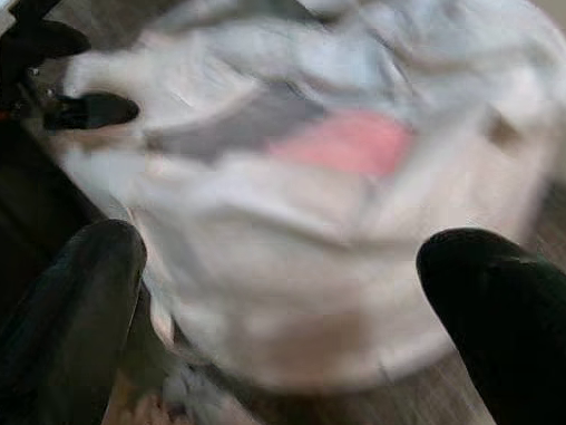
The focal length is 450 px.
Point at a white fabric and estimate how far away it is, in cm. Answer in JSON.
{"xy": [282, 263], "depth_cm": 25.8}
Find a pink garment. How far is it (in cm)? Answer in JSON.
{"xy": [367, 142], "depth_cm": 33.5}
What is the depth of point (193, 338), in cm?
37.4
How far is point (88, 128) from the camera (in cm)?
36.9
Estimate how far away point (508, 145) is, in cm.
29.5
